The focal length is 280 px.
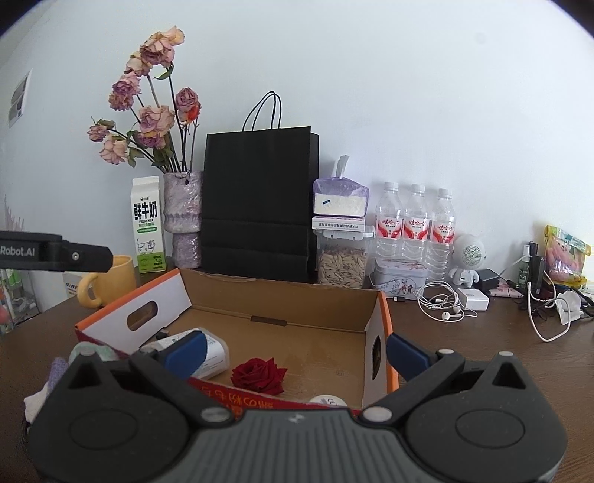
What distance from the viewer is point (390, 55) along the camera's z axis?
19.38 inches

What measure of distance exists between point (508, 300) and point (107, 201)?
1253mm

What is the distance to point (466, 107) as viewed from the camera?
488 millimetres

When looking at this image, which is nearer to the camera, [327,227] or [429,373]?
[429,373]

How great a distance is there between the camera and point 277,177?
0.538 metres

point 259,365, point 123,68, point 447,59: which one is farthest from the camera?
point 123,68

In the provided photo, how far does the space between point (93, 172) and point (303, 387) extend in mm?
1051

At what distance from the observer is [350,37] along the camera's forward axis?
0.497 meters

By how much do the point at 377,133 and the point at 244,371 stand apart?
56.6 centimetres

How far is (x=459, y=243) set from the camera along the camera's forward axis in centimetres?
54.7

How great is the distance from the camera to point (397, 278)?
0.513m

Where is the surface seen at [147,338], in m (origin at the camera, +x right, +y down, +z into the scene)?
(-0.211, 0.098, 0.339)

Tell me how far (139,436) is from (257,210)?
550mm

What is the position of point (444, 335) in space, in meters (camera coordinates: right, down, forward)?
(0.233, 0.107, 0.388)

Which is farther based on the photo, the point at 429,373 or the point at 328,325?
the point at 328,325

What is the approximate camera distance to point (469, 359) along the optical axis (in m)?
0.322

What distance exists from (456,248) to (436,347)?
298 mm

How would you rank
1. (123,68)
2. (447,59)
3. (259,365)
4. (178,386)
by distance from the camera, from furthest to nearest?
1. (123,68)
2. (447,59)
3. (259,365)
4. (178,386)

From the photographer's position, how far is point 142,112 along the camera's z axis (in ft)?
1.471

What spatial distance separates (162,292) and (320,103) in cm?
53.4

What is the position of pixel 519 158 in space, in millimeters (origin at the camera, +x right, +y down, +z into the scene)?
(559, -277, 483)

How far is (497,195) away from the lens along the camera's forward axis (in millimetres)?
529

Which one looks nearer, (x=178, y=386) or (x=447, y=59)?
(x=178, y=386)
